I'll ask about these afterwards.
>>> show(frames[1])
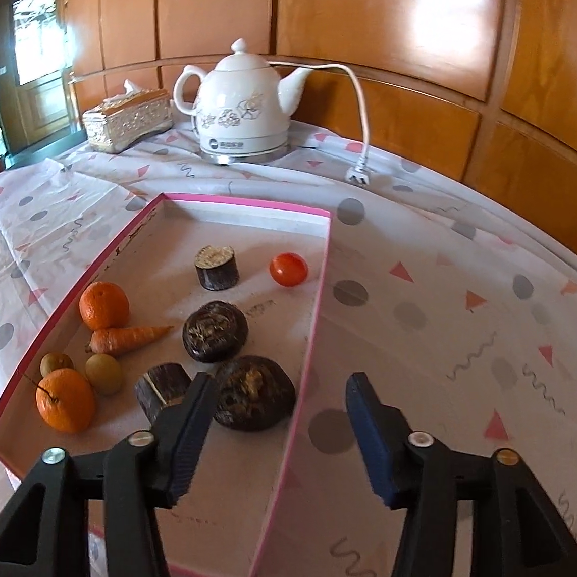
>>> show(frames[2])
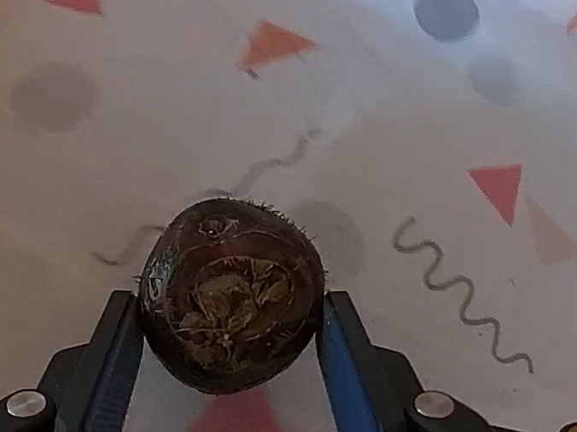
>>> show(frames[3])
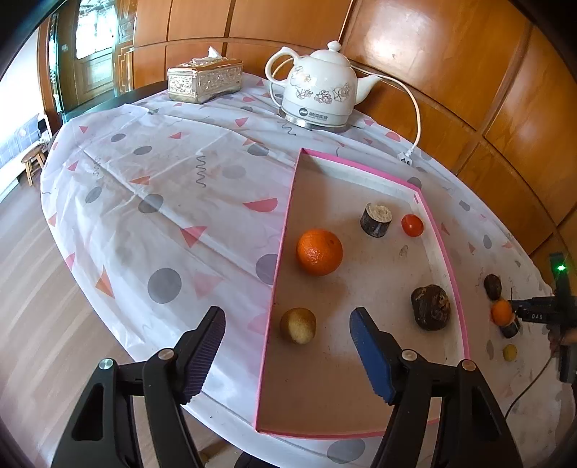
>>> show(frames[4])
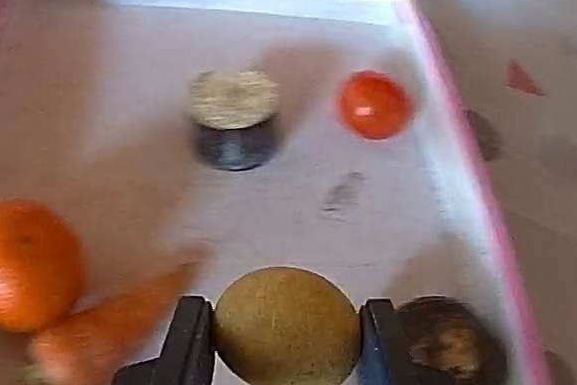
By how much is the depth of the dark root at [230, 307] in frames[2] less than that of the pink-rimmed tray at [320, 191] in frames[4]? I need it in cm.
12 centimetres

